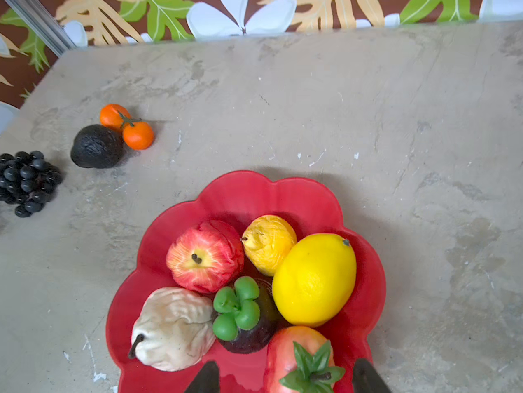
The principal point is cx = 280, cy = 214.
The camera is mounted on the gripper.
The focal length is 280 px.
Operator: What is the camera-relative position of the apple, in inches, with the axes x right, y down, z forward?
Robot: (-2.8, 1.3, 9.9)
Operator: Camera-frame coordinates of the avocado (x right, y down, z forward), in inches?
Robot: (-10.4, -3.8, 15.3)
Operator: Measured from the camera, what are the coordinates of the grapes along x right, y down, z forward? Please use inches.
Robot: (-15.9, -2.1, 16.1)
